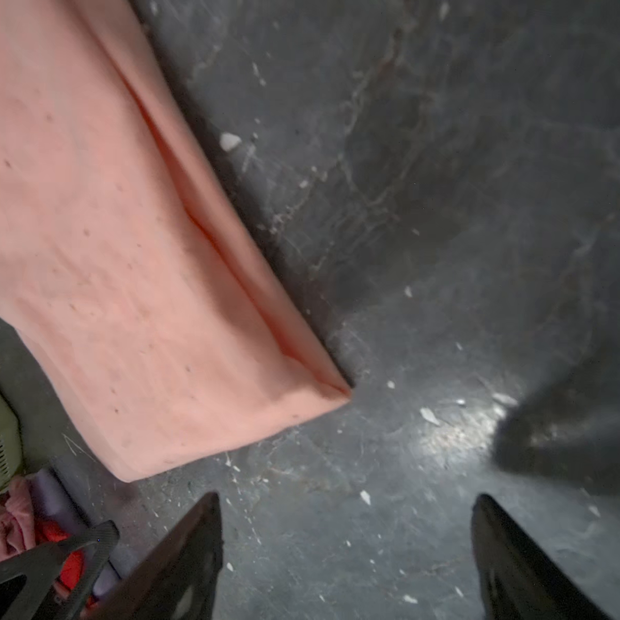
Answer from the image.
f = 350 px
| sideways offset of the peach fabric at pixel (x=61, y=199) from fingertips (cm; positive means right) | -10.8 |
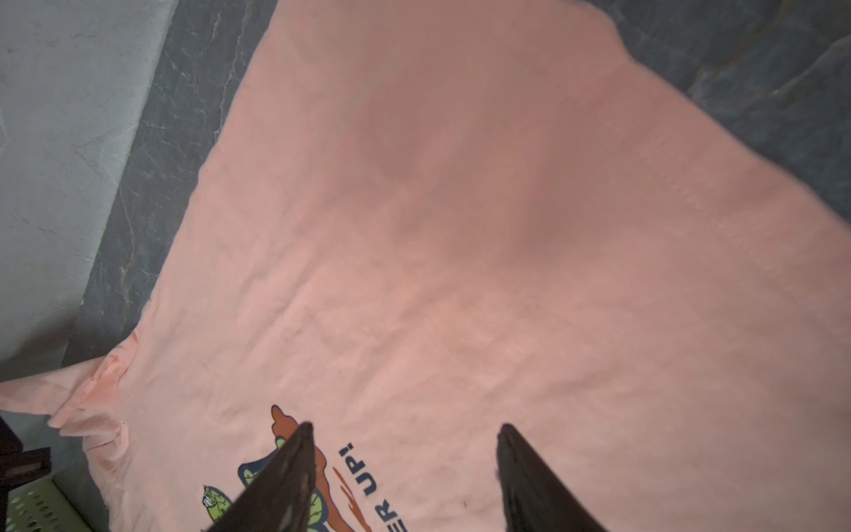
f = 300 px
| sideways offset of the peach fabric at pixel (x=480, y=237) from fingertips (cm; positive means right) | +3.7 |
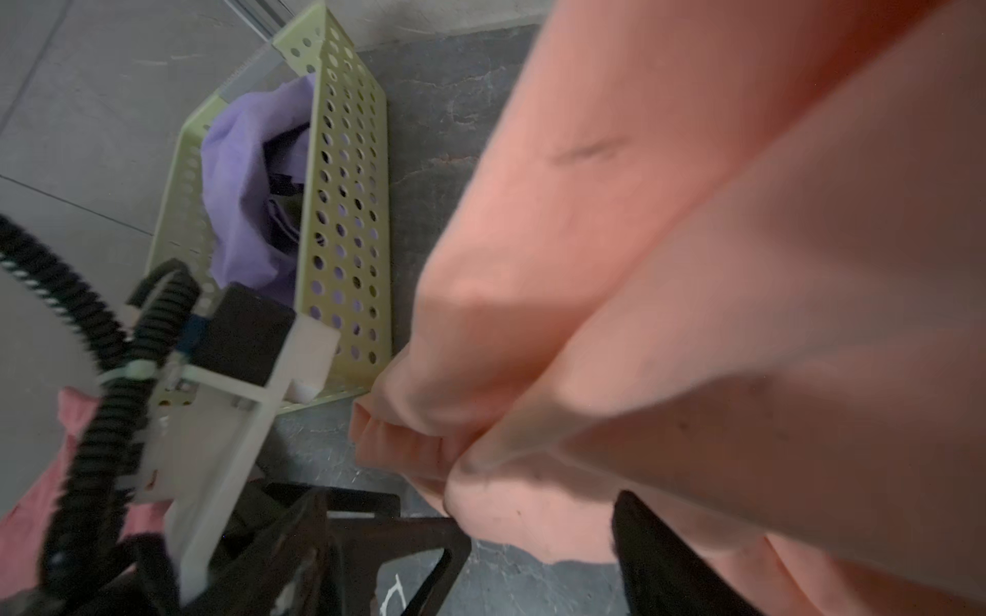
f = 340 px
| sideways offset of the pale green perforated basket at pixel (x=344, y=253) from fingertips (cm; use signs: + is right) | -8.0 |
